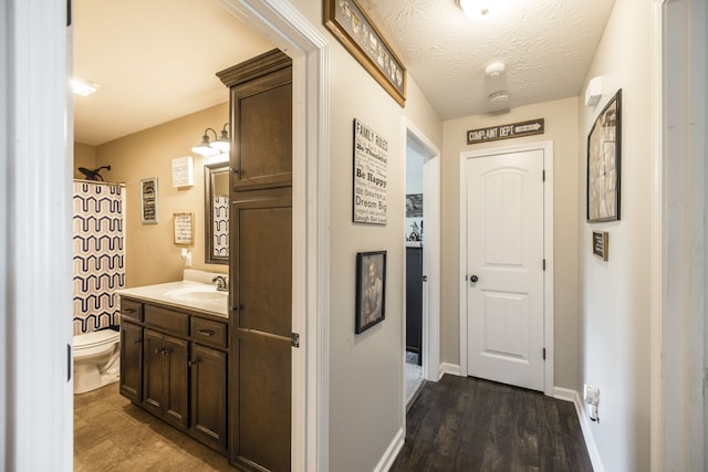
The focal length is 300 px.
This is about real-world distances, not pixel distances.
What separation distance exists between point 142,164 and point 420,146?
2934mm

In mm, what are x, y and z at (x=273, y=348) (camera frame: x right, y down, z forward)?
(-407, 572, 1525)

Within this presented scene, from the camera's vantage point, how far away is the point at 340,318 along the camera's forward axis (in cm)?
136

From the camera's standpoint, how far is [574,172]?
2.49 metres

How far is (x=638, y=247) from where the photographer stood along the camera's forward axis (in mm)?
1117

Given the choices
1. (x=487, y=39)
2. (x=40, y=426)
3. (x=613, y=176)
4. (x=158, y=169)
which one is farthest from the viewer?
(x=158, y=169)

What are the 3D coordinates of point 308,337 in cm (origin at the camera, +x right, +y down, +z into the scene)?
(-18, 41, 120)

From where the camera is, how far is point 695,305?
0.87 metres

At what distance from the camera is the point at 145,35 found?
1.67 meters

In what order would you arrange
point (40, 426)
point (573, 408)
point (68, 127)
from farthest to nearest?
1. point (573, 408)
2. point (68, 127)
3. point (40, 426)

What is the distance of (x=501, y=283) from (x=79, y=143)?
499 centimetres

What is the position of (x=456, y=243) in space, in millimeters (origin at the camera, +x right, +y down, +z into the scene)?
(1004, 76, 2951)

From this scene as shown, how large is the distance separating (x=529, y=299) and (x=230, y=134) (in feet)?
8.81

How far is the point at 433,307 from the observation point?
289 centimetres

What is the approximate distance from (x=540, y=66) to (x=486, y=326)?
2.14 m

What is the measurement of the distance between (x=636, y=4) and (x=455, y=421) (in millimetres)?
2509

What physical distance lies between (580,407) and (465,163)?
7.17 feet

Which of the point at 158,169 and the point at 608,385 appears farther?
the point at 158,169

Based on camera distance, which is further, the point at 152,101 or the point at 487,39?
the point at 152,101

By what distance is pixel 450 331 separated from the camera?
2979 millimetres

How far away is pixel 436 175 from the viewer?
2861 mm

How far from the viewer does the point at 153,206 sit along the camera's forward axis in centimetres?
314

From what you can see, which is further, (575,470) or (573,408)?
(573,408)
